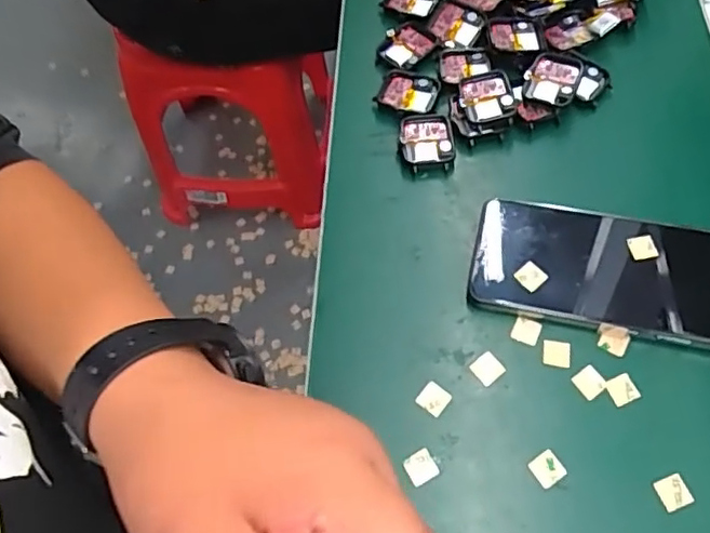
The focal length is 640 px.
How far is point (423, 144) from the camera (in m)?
0.457
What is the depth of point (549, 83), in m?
0.462
